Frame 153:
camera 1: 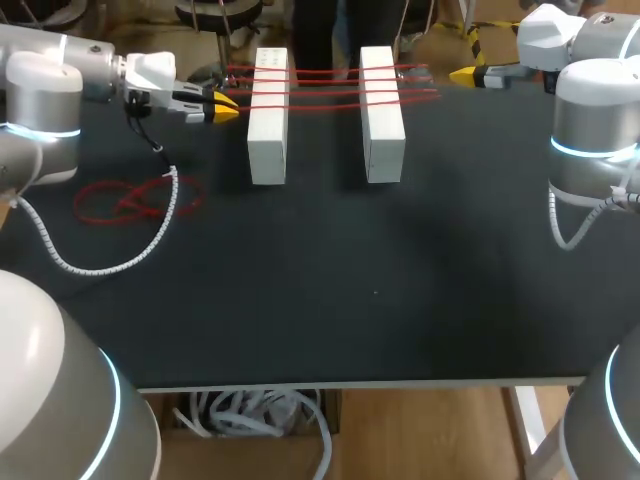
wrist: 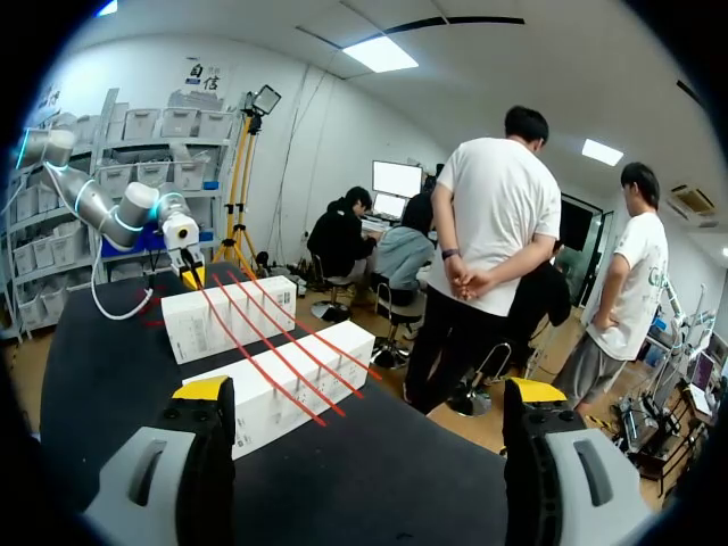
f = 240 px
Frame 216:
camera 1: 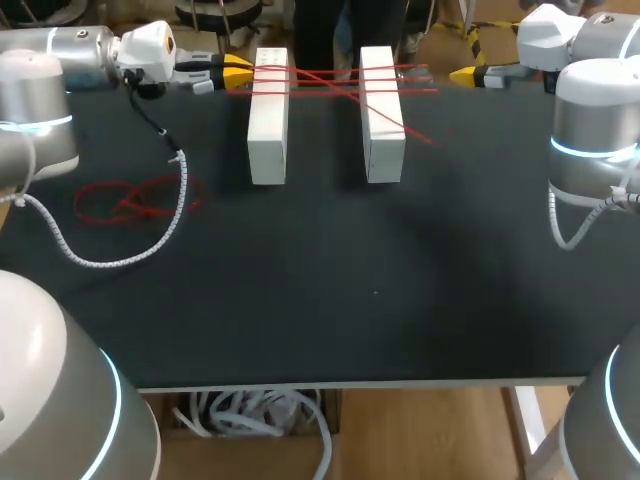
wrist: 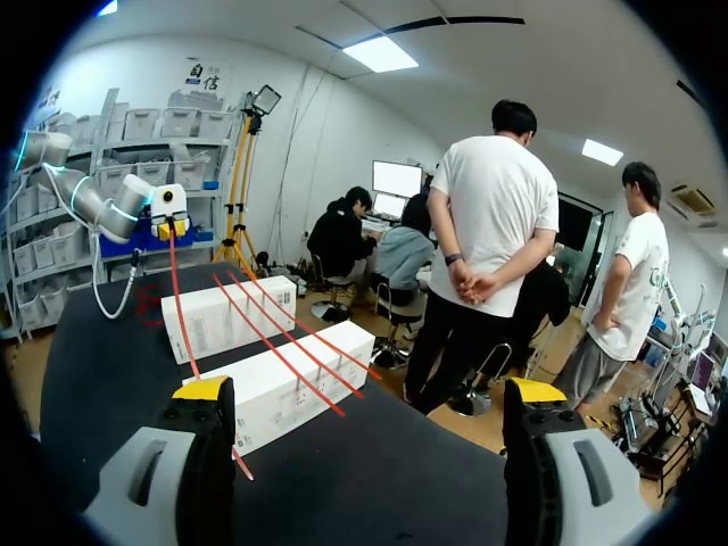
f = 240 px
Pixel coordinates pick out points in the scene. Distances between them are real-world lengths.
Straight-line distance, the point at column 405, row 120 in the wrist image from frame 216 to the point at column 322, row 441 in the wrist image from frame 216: 4.57 m.
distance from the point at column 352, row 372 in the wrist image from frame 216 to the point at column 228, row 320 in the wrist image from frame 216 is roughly 0.24 m
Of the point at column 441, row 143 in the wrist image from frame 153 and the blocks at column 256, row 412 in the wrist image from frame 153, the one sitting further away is the point at column 441, row 143 in the wrist image from frame 153.
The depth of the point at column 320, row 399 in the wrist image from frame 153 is 0.31 m.
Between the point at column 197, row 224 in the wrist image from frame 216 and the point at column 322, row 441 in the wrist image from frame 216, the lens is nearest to the point at column 322, row 441 in the wrist image from frame 216.
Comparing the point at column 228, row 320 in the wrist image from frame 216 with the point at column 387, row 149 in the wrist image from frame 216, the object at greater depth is the point at column 387, row 149 in the wrist image from frame 216.
